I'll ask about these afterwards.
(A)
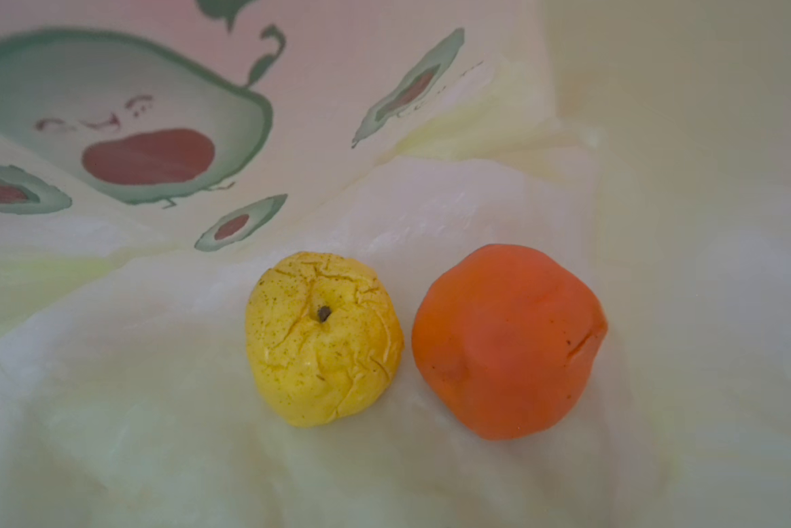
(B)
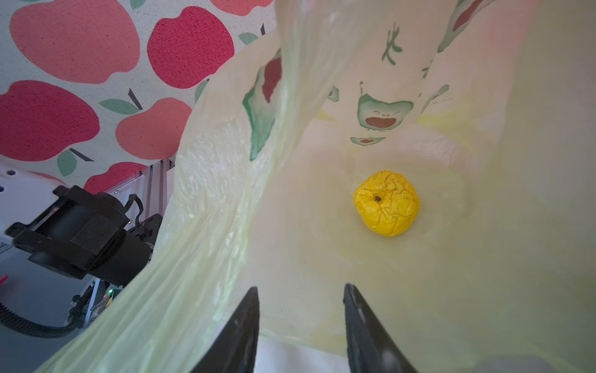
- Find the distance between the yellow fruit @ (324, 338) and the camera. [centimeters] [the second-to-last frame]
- 18.5 cm.
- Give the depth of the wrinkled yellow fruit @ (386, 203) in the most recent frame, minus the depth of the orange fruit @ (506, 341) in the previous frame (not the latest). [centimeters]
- 6.1 cm.
